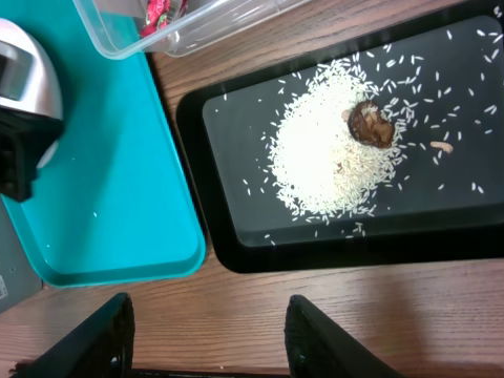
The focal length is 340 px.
### how far from the black tray seen at (480, 229) are the gripper tips right now
1) 0.65 metres
2) 0.30 metres
3) 3.01 metres
4) 1.39 metres
2

### From the wrist camera, does the teal tray seen at (107, 224) show up left or right of the gripper?
1) right
2) left
2

